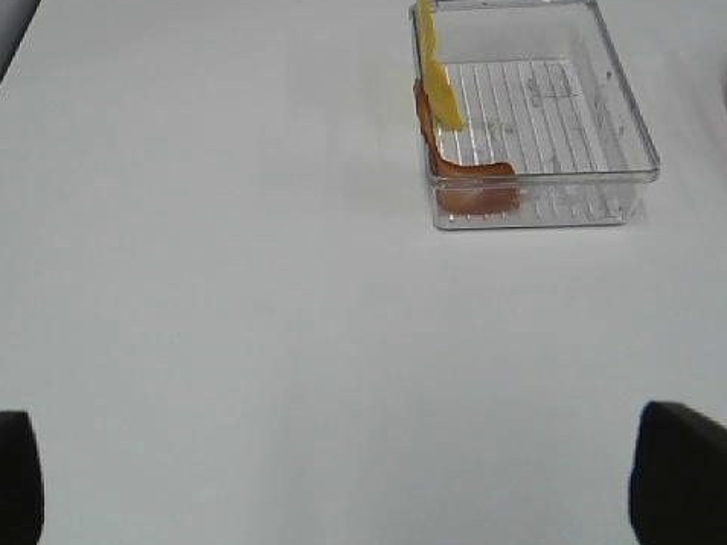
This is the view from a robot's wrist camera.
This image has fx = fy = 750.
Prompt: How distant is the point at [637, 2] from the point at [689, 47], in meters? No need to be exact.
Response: 0.07 m.

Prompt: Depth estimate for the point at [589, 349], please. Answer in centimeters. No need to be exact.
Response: 42 cm.

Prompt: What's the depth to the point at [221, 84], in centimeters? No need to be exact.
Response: 57 cm.

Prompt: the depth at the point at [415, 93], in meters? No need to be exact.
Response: 0.54 m.

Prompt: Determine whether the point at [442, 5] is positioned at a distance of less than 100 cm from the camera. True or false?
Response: True.

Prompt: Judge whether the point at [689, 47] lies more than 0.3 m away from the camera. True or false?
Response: True.

